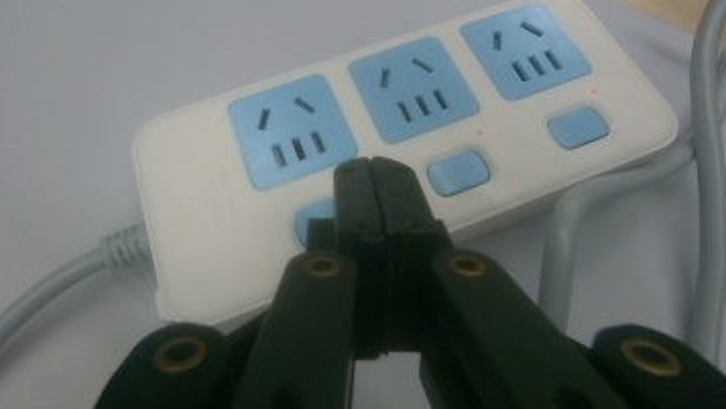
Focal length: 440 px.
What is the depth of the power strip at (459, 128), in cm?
13.9
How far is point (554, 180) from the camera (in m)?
0.131
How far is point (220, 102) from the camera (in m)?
0.145
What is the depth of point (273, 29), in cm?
19.8
